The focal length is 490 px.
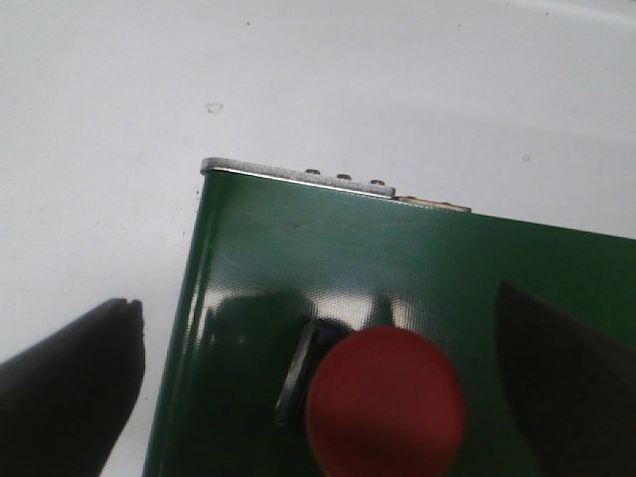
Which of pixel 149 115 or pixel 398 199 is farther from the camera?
pixel 149 115

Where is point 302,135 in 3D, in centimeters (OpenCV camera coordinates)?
(-0.9, -4.6, 27.4)

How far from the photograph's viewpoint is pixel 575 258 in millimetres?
201

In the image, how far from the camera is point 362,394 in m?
0.118

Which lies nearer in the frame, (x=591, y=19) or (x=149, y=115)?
(x=149, y=115)

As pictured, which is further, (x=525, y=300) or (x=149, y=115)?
(x=149, y=115)

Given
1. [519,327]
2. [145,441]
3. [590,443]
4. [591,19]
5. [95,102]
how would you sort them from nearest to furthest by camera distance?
[590,443] < [519,327] < [145,441] < [95,102] < [591,19]

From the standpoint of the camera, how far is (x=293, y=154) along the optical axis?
27.2 centimetres

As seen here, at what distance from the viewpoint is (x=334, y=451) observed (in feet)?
0.374

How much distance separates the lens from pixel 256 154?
0.887ft

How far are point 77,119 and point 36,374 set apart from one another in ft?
0.729

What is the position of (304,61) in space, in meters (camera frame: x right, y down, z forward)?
(-0.008, -0.091, 0.284)

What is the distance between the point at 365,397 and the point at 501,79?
234 millimetres

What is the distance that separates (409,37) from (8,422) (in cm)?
27.9

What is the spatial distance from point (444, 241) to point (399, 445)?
10.1 cm

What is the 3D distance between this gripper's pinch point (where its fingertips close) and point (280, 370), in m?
0.074

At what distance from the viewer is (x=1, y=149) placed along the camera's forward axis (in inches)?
10.28

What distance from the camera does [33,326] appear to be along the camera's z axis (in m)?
0.245

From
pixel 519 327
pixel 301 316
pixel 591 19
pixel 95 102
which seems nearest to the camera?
pixel 519 327

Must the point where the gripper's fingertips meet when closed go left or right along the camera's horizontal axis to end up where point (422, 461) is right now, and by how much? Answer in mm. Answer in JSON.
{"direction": "right", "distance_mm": 24}

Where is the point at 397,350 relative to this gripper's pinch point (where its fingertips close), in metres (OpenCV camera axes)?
(0.020, 0.000, 0.007)

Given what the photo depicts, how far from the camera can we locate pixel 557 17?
0.990ft

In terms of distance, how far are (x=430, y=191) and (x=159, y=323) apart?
0.527 ft

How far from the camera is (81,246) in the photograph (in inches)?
10.01

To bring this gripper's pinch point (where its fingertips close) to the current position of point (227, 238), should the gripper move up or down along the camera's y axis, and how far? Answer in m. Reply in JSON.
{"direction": "up", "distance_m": 0.025}

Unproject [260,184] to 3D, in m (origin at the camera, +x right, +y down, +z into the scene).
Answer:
(-0.023, -0.014, 0.197)

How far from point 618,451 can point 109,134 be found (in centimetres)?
26.2
